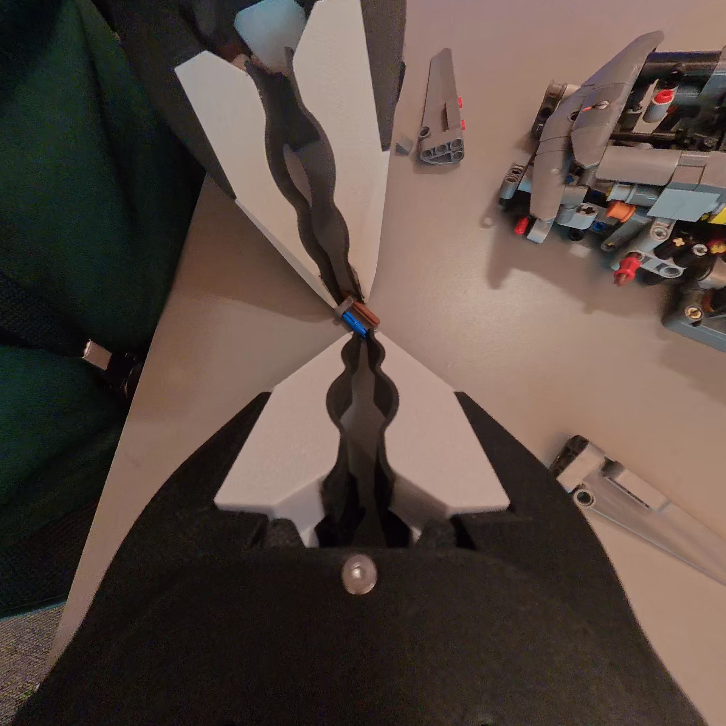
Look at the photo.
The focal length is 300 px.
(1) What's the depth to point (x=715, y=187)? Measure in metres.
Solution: 0.107 metres
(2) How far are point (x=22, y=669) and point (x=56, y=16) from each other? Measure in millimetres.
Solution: 1346 millimetres
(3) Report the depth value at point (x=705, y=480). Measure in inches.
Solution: 5.1 inches
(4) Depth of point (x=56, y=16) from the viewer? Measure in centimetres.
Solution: 12.0 centimetres
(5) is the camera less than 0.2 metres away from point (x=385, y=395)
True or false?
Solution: true
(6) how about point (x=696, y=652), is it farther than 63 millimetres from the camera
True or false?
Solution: true
